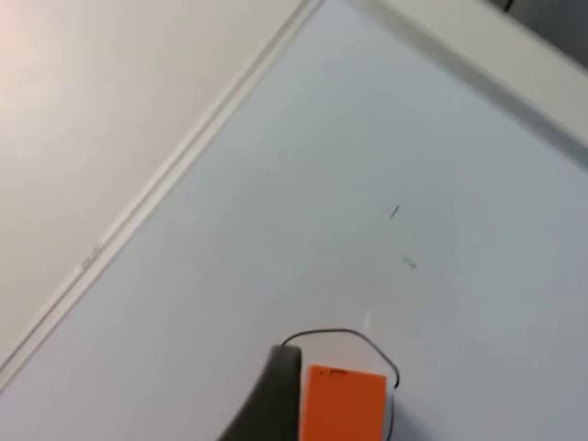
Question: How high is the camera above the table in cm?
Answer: 41.2 centimetres

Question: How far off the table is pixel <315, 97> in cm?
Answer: 0.0 centimetres

